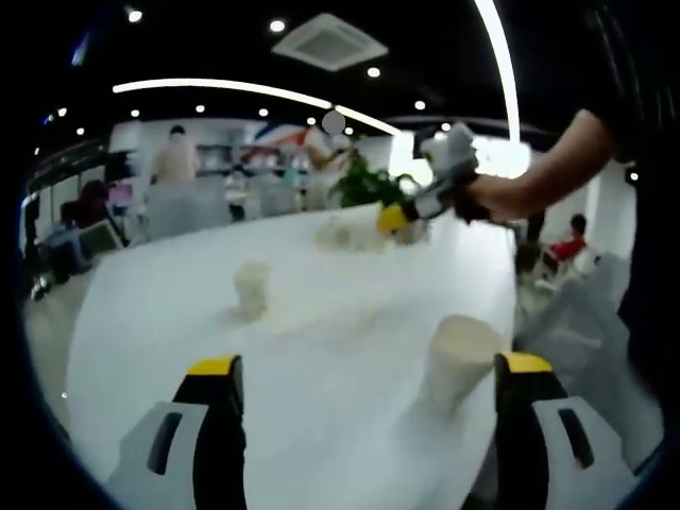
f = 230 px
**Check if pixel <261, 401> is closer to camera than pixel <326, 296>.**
yes

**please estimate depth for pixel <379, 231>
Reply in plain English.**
Looks like 31.4cm.

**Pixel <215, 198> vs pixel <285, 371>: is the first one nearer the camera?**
no

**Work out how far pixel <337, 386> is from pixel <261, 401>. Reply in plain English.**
9.4cm

